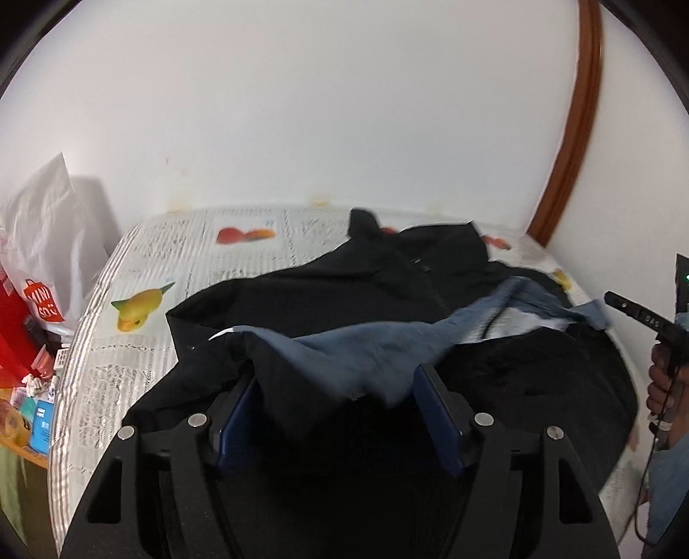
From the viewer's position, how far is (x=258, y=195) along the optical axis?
1.265ft

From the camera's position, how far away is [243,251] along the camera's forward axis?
11.86 inches

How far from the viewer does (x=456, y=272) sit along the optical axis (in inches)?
12.09

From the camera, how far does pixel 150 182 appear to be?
0.31m

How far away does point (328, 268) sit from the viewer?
0.849ft

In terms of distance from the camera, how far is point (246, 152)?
1.091 ft

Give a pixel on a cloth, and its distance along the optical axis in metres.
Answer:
(142, 357), 0.177 metres

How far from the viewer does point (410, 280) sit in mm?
275

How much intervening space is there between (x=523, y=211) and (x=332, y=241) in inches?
22.07

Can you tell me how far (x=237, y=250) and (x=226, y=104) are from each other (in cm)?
22.0

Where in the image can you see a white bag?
(43, 241)

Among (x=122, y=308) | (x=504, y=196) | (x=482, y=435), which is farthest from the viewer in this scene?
(x=504, y=196)

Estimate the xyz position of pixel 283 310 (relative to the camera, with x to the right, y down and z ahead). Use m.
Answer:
(-0.047, 0.011, 0.214)

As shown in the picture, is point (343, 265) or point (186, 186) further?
point (186, 186)

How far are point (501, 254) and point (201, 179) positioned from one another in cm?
54.8

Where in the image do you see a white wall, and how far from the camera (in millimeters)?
(323, 108), 316 millimeters

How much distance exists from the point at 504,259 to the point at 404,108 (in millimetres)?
326

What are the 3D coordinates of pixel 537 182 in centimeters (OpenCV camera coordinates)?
(51.4, -30.0, 50.0)

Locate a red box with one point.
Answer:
(11, 336)

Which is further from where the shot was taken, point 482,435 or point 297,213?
point 297,213

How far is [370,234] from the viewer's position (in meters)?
0.29
